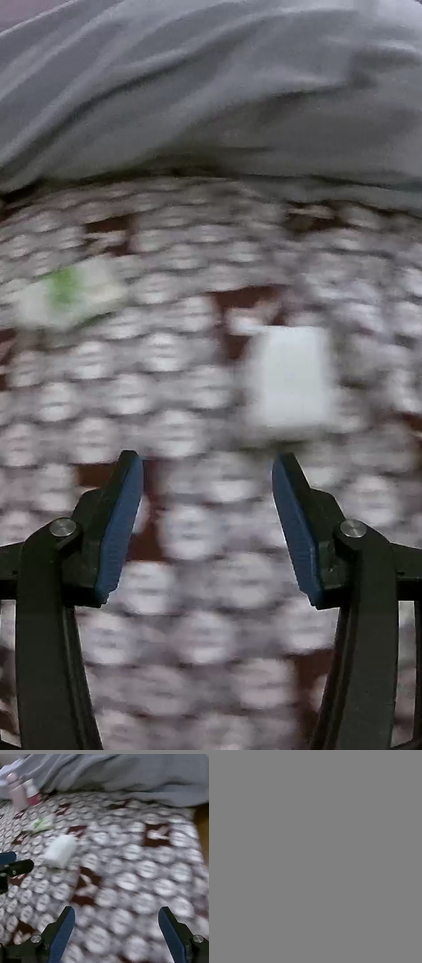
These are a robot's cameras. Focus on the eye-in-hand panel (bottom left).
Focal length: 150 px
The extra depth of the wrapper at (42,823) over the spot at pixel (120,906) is 187 millimeters.
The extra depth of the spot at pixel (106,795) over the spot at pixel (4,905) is 141 millimeters.
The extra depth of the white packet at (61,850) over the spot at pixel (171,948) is 170 millimeters.
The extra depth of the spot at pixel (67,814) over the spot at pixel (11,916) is 174 millimeters.
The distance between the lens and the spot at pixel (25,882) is 257 millimeters.
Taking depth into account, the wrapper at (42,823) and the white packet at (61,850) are 164 millimeters apart.
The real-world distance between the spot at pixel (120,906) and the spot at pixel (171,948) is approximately 99 millimeters.
